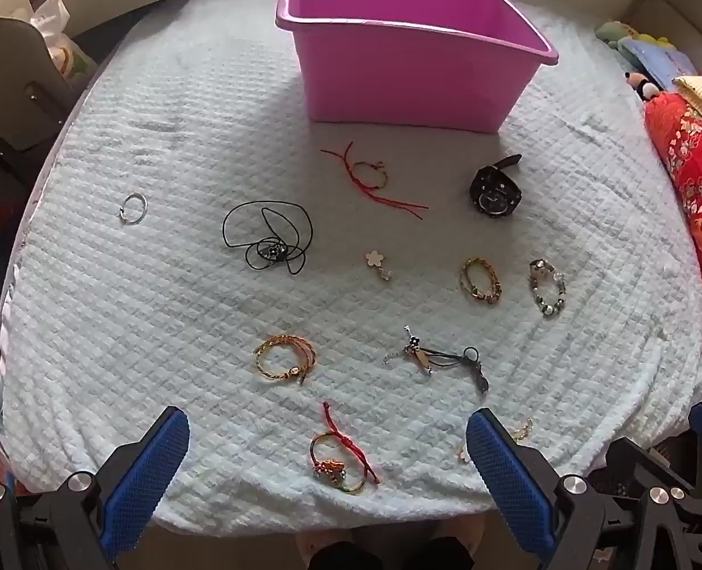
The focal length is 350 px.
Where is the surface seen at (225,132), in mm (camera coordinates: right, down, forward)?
(-184, -233, 463)

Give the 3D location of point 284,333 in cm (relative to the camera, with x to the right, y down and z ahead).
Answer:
(-6.9, 5.0, 35.8)

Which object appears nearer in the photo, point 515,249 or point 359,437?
point 359,437

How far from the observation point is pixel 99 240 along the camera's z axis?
0.393 m

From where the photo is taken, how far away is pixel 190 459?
298 millimetres

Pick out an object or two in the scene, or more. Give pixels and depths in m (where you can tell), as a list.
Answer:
- corded bracelet (370, 175)
- bed (158, 133): 0.468 m
- empty pink bin (413, 48): 0.334 m
- flower charm (378, 263): 0.388 m
- chain bracelet (480, 280)
- keychain (441, 356): 0.356 m

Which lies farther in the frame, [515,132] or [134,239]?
[515,132]

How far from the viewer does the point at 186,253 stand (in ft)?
1.268

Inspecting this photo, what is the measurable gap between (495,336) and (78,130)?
2.595 feet

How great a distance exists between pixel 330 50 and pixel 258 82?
22.7 cm

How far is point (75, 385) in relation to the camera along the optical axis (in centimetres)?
31.4

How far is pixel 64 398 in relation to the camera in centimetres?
30.4

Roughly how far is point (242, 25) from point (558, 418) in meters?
0.934

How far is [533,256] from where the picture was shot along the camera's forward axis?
1.347ft

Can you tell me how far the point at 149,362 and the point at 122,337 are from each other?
51mm

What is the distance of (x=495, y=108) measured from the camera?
431 millimetres

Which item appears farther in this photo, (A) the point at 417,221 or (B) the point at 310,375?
(A) the point at 417,221

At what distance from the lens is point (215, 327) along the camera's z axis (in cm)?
35.6
